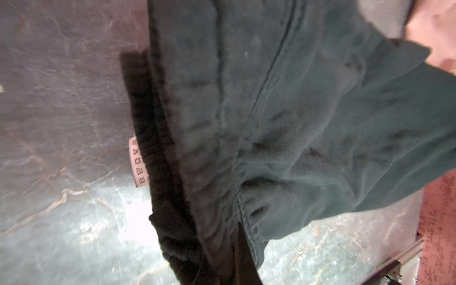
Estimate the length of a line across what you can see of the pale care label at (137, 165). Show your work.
Actual size ≈ 3.8 cm
Edges: (129, 138), (143, 186)
Apparent size = sqrt((143 - 129)^2 + (186 - 138)^2) = 50 px
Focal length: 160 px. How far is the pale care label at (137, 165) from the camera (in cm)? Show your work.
Distance from the camera = focal length * actual size / apparent size = 160 * 3.8 / 50 = 12.2 cm
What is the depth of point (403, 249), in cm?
46.9
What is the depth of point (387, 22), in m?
0.29
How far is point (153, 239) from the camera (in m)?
0.15
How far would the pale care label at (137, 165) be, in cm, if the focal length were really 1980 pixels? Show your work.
Distance from the camera = focal length * actual size / apparent size = 1980 * 3.8 / 50 = 150.5 cm
